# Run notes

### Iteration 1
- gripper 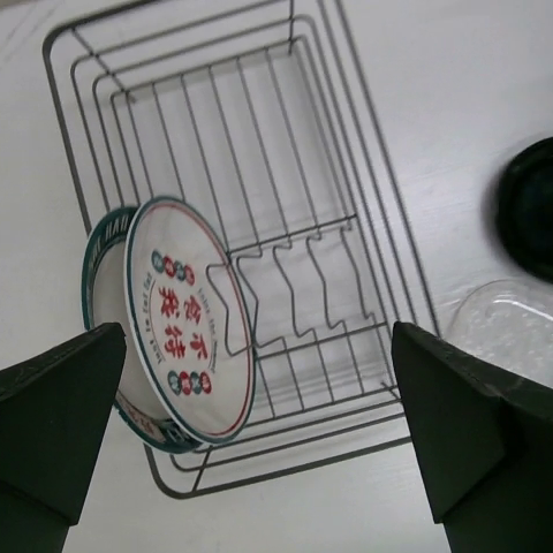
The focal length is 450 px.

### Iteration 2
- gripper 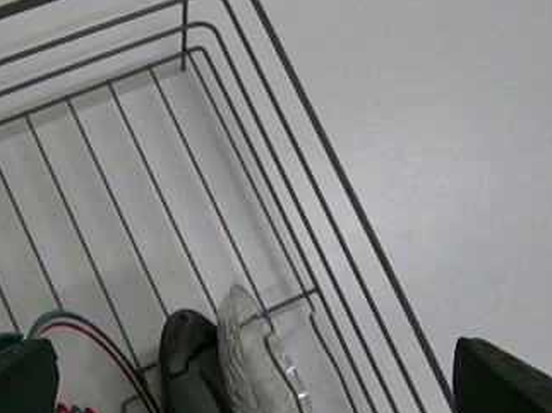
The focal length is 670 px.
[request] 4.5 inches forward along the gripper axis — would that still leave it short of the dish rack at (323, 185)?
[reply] Yes.
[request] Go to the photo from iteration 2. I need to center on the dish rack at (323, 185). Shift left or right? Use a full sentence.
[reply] The side of the gripper that the dish rack at (323, 185) is on is the right.
